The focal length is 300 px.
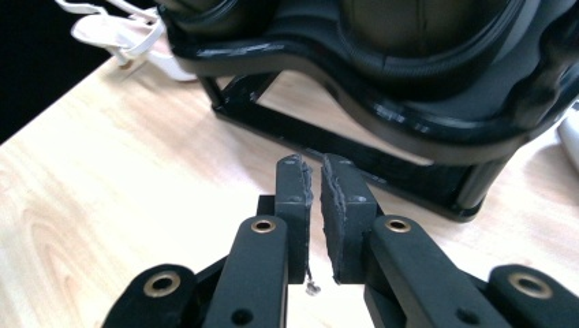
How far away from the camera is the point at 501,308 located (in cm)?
5.4

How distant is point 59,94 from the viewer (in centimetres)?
45.5

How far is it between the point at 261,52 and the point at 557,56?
0.151 m

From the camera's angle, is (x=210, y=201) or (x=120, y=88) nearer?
(x=210, y=201)

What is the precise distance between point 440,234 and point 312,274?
3.85 inches

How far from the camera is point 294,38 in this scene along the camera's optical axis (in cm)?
18.9

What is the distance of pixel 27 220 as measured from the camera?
31.4 centimetres

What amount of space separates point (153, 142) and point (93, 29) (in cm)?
17.8

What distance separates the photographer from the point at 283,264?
0.060 m

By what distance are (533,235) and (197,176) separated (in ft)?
0.904

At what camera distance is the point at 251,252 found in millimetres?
63

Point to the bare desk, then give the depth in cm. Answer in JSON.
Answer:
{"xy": [103, 205], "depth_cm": 30.2}

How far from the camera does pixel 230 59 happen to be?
20.5 centimetres

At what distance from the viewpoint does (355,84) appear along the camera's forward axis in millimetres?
162

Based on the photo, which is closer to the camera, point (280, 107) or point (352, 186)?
point (352, 186)

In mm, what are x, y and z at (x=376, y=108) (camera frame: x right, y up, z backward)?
(45, 28, -154)

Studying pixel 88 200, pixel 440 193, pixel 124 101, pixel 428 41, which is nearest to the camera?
pixel 428 41

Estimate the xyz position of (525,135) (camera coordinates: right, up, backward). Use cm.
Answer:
(10.6, 1.2, -13.2)
